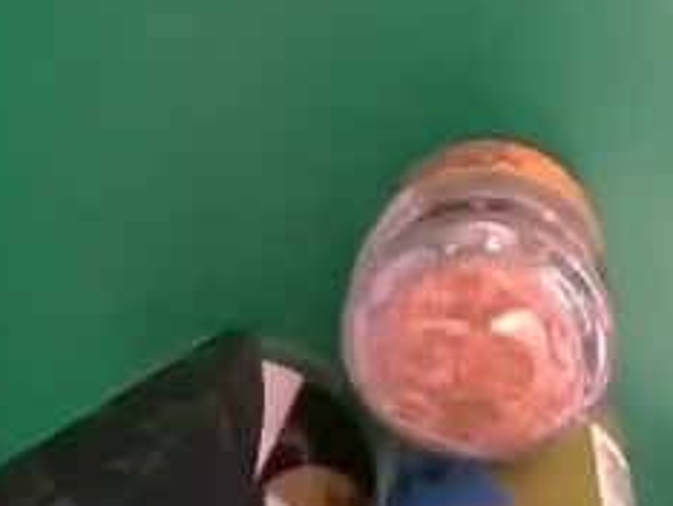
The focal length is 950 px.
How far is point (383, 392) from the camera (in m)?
0.128
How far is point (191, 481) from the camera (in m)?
0.069
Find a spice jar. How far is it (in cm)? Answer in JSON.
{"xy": [475, 300], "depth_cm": 12.4}
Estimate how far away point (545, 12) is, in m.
0.165
